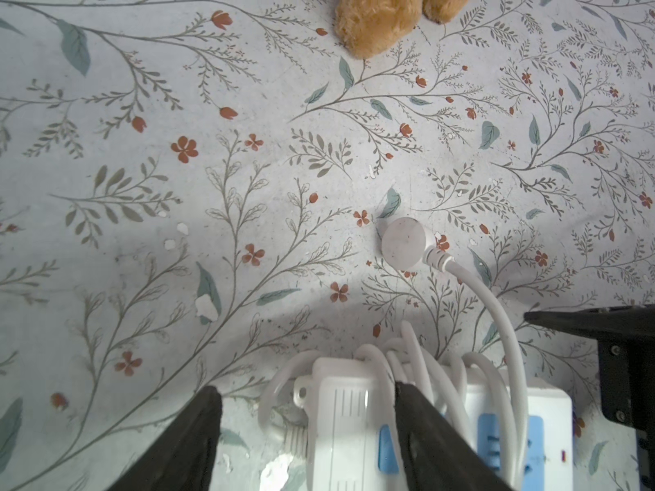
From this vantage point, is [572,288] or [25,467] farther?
[572,288]

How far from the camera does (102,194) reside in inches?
6.04

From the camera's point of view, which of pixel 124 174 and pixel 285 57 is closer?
pixel 124 174

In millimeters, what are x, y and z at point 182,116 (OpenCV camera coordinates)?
(-95, -79, 175)

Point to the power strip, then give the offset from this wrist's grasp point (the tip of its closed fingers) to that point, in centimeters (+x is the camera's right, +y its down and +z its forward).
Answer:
[350,425], offset (1.5, 2.9, 3.4)

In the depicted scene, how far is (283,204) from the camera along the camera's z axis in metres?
0.184

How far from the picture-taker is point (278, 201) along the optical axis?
0.602 feet

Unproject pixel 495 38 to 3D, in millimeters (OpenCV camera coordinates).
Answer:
(169, -196, 284)

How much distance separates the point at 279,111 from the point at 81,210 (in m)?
0.135

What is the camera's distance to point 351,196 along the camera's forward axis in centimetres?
20.1

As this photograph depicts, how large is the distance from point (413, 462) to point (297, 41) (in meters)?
0.251

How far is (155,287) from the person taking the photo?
15.2cm

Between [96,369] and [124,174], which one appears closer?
[96,369]

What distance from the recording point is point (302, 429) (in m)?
0.156

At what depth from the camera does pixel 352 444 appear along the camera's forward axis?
128 millimetres

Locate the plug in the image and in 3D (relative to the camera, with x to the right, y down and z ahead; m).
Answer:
(403, 246), at (0.052, 0.001, 0.193)

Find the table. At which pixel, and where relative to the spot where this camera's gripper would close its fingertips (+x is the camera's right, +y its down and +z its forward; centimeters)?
(111, 127), offset (-12.8, -11.7, 6.6)

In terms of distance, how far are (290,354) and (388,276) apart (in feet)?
0.275

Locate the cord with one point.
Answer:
(507, 330)

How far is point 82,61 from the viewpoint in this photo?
6.45 inches

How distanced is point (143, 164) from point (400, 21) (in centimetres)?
20.7
